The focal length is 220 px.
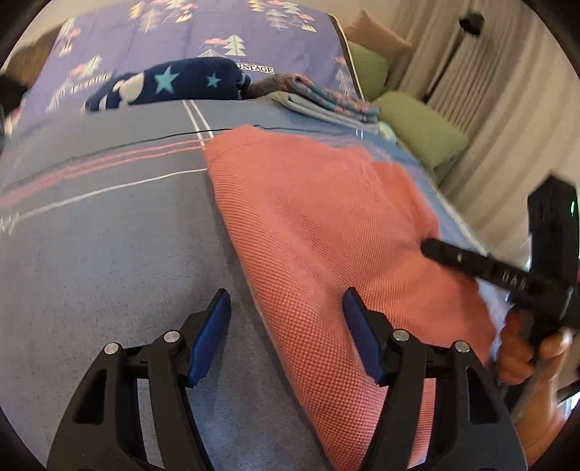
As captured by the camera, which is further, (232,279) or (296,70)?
(296,70)

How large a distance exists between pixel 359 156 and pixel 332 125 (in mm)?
158

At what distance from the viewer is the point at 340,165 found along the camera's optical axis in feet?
0.645

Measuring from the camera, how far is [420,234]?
7.00 inches

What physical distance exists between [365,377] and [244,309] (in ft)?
0.237

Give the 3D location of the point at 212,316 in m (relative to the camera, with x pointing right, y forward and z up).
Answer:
(-0.034, 0.092, -0.036)

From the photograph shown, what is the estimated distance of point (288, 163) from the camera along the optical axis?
163 millimetres

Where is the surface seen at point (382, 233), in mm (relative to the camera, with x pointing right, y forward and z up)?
(70, 155, 2)

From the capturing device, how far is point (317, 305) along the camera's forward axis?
10.0 cm

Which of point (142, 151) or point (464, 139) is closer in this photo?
point (142, 151)

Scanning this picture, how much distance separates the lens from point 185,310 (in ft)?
0.344

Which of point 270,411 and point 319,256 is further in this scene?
point 319,256

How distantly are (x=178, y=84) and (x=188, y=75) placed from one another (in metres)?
0.024

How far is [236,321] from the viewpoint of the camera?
0.111 metres

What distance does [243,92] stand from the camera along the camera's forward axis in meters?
0.424

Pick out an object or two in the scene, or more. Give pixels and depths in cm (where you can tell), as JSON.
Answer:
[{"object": "dark blue star-patterned garment", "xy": [174, 84], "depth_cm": 28.9}, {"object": "purple quilt", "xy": [189, 32]}]

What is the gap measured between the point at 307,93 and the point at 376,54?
1.165 meters

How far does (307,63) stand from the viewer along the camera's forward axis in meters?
0.734
